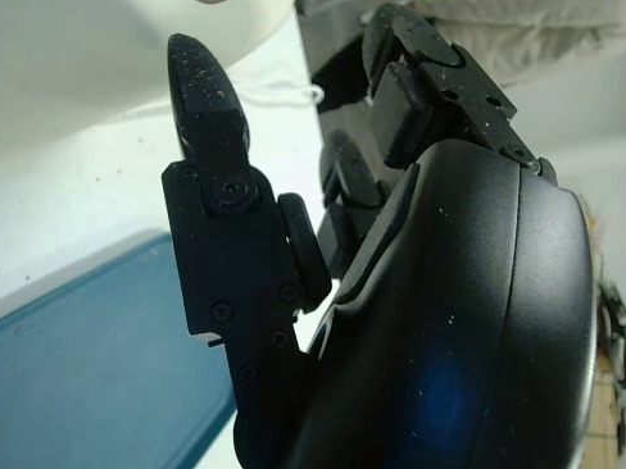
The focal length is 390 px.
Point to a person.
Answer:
(536, 22)

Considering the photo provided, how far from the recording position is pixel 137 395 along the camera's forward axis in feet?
0.846

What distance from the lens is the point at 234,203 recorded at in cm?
8.0

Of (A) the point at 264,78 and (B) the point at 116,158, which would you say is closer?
(B) the point at 116,158

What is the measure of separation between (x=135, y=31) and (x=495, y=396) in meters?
0.125

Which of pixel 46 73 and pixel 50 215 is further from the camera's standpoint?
pixel 50 215

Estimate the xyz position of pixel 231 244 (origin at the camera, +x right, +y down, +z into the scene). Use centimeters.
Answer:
(-1.6, 0.2, 7.8)

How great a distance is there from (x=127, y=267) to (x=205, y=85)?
8.01 inches

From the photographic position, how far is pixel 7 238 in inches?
7.92

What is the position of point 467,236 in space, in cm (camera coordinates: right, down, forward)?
(2.6, 0.0, 6.4)

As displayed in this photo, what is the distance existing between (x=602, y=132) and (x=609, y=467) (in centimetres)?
218.8

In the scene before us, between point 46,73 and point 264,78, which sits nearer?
point 46,73

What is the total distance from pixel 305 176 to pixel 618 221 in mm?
2748

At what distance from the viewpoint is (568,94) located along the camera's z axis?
2469mm

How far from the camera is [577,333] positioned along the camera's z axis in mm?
60

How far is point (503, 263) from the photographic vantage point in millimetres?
64

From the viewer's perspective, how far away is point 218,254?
7.7 cm

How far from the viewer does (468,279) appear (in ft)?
0.202
